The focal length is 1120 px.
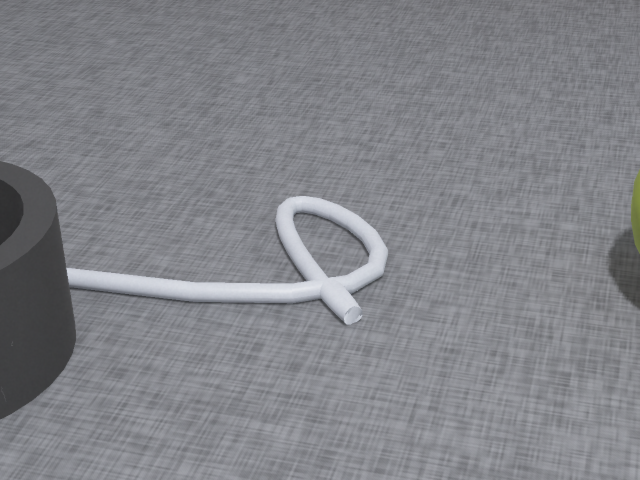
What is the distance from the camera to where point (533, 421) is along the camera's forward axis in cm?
32.8

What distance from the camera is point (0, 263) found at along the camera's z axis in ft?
1.05

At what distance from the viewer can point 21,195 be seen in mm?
355

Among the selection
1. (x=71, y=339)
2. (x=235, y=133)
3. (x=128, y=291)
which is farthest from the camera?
(x=235, y=133)

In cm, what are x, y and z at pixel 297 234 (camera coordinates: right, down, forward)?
(-0.8, -0.2, 41.6)

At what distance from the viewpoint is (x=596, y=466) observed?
311mm

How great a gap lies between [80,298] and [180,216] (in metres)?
0.07

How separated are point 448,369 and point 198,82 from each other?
26.3 centimetres

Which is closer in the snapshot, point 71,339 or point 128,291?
point 71,339

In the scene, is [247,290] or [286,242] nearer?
[247,290]

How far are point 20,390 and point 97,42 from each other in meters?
0.32

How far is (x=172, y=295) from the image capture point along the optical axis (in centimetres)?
38.6

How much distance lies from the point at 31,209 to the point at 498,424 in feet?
0.51

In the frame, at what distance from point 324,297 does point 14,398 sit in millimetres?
107

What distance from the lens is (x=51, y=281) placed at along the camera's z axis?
1.117 feet

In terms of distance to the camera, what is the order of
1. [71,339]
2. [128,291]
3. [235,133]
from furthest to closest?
[235,133]
[128,291]
[71,339]

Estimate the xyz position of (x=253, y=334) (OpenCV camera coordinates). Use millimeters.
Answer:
(-22, 31, 370)

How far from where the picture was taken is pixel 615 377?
34.6 cm

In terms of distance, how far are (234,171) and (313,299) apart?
0.11m

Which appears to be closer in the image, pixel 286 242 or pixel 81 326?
pixel 81 326

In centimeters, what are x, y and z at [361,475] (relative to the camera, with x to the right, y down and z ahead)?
(1.1, 6.5, 31.0)

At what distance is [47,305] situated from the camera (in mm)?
340

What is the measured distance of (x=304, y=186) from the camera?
0.46 metres
